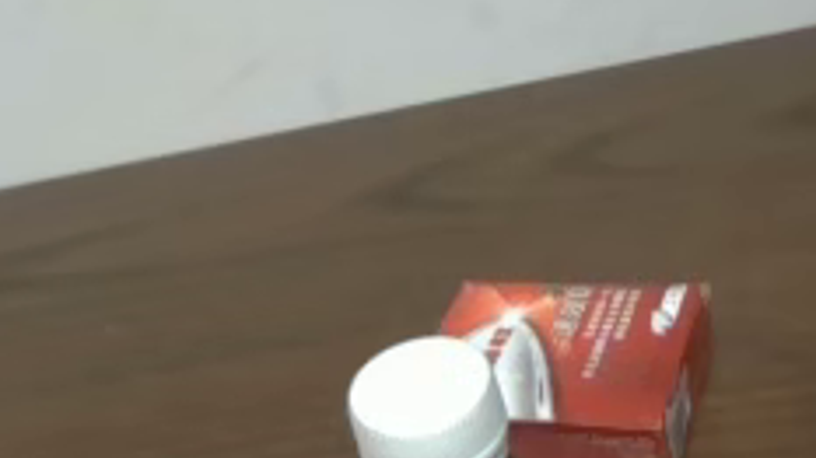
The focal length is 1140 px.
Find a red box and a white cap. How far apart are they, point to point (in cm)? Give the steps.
Red box: pixel (597, 347), depth ≈ 35.1 cm
White cap: pixel (425, 393), depth ≈ 22.1 cm
Gap across the image ≈ 3.7 cm
Depth gap = 35.1 - 22.1 = 13.0 cm
Total distance = sqrt(gap across the image^2 + depth gap^2) = sqrt(3.7^2 + 13.0^2) = 13.5 cm
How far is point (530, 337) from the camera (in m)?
0.36
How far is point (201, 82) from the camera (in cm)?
58.8
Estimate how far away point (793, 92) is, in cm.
55.5
